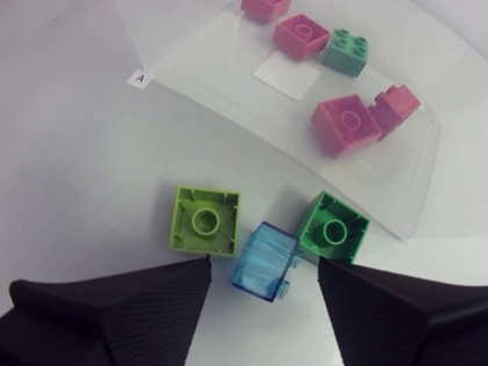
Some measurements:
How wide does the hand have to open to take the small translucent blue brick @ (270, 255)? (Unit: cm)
2.1 centimeters

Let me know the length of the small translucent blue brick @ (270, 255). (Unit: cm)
3.1 centimeters

